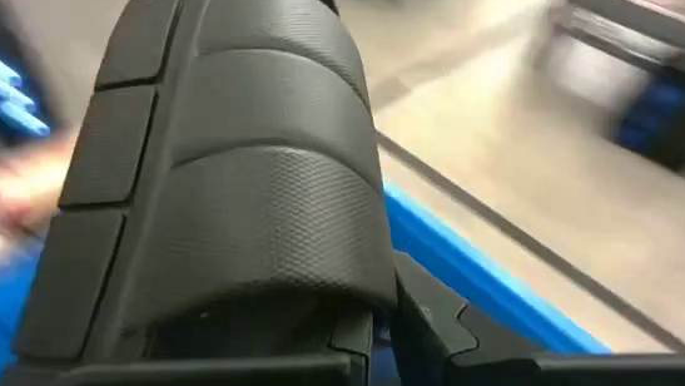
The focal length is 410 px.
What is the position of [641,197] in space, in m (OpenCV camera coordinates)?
(1.496, 0.022, 2.000)

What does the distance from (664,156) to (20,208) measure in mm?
2684

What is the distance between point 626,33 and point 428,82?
1197 mm

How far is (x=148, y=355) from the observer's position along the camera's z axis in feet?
0.226

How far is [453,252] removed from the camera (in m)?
0.359

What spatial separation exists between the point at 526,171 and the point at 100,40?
257.1cm

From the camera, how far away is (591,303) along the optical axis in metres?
1.568

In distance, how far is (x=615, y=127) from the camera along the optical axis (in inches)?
91.45

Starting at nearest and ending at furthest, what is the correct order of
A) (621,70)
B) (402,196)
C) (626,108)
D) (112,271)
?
(112,271) < (402,196) < (626,108) < (621,70)

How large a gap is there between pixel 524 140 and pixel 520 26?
57.38 inches

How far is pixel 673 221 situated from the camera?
1911 millimetres

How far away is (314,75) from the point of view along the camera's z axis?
9.4cm

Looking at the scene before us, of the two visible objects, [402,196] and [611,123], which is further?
[611,123]

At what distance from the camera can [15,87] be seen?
1590 mm

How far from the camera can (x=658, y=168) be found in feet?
7.090

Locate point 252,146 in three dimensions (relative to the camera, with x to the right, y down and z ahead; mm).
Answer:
(-17, -9, 79)

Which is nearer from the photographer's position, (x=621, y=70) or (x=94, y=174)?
(x=94, y=174)

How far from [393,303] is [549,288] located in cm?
176.1

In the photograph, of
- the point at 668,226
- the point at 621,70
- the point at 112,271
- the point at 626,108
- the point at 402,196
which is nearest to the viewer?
the point at 112,271

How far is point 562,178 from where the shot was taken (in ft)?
6.707

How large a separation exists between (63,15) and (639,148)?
3566 mm

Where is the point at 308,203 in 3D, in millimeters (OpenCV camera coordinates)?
(-6, 2, 76)

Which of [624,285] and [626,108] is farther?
[626,108]
